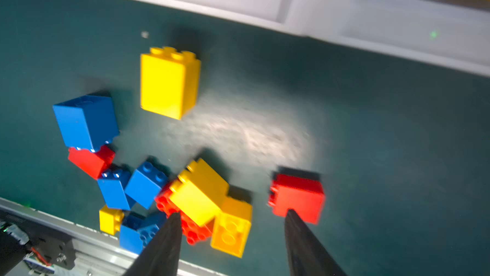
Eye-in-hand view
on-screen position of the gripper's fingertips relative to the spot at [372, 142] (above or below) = Below.
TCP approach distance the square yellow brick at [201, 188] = 5.6cm.
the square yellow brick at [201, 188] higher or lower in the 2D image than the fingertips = Higher.
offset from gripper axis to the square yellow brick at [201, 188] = 2.2cm left; 3.5cm down.
